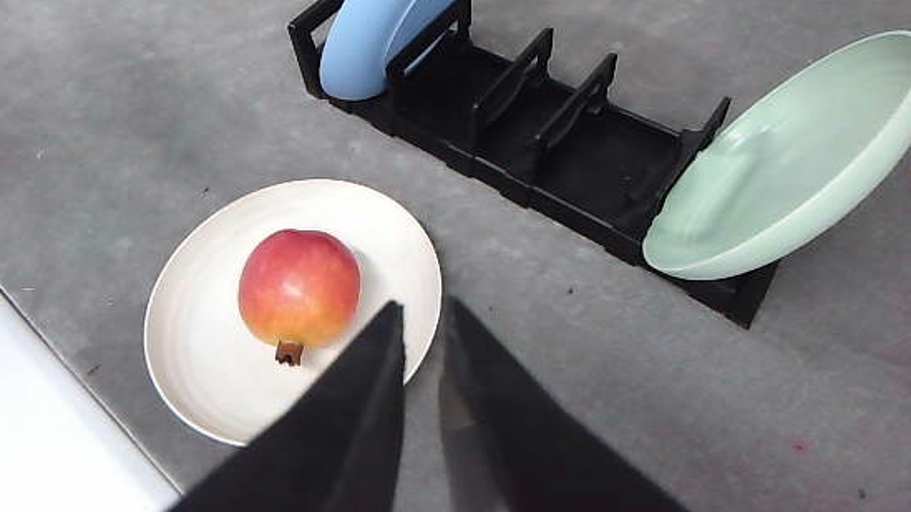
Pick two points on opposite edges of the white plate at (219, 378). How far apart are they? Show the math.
Actual size ≈ 20.1 cm
Edges: (146, 358), (431, 246)
Size in the image = sqrt((431 - 146)^2 + (358 - 246)^2) = 306 px
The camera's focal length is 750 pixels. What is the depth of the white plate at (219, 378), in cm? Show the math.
Depth = focal length * actual size / size in the image = 750 * 20.1 / 306 = 49.3 cm
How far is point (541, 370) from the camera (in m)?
0.481
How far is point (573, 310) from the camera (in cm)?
50.5
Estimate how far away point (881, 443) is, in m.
0.431
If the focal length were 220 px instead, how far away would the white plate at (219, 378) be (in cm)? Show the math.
Depth = focal length * actual size / size in the image = 220 * 20.1 / 306 = 14.5 cm
